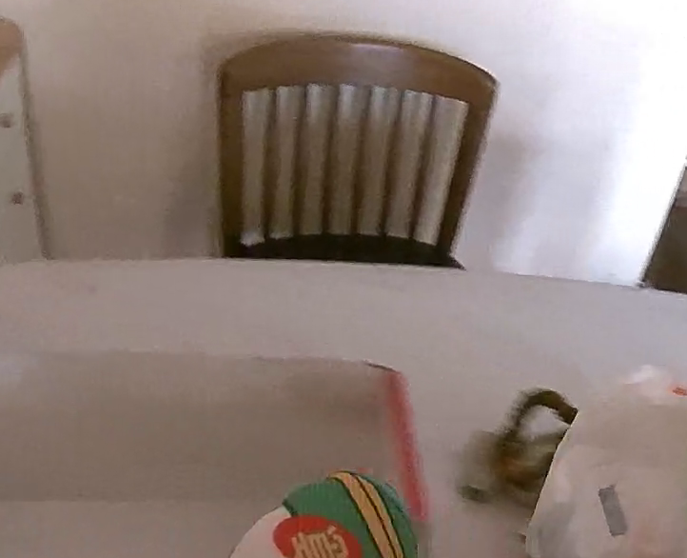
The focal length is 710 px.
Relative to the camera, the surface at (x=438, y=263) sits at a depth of 126.1 centimetres.
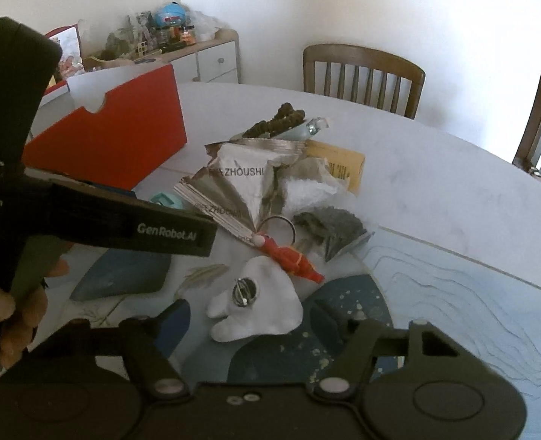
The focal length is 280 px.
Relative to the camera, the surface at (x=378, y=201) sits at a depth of 25.8 centimetres.
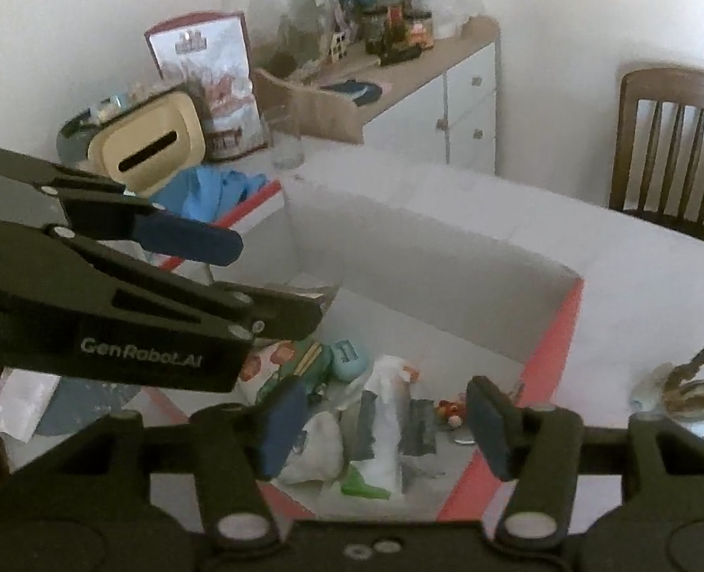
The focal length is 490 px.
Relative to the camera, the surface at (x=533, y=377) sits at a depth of 25.4 centimetres.
